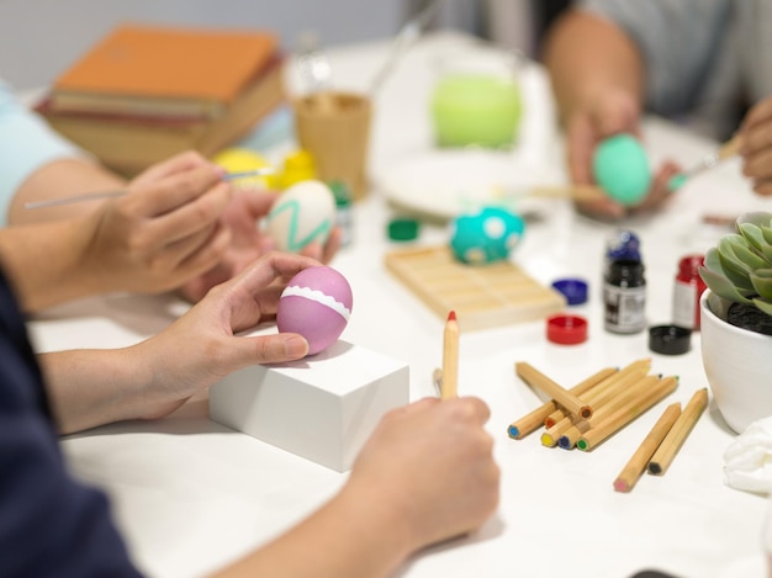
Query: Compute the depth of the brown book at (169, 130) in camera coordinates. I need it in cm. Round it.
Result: 128 cm
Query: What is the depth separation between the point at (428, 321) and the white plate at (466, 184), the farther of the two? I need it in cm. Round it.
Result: 20 cm
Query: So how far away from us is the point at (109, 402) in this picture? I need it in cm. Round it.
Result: 91 cm
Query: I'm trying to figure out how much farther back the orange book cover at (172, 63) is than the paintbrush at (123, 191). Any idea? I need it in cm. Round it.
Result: 28 cm
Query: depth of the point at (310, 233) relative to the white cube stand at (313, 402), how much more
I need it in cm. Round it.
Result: 18 cm
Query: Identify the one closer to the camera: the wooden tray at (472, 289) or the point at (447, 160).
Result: The wooden tray at (472, 289)
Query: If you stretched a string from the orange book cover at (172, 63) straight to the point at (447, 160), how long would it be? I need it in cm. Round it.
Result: 27 cm
